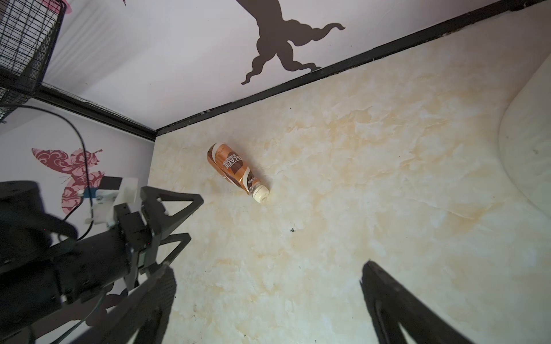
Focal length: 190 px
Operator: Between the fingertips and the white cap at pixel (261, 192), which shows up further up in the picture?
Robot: the white cap at pixel (261, 192)
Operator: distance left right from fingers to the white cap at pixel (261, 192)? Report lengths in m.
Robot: left by 0.009 m
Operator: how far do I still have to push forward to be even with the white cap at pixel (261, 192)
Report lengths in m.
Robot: 0.259 m
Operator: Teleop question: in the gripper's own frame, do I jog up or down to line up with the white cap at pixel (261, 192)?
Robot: down
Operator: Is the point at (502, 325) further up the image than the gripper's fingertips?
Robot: no
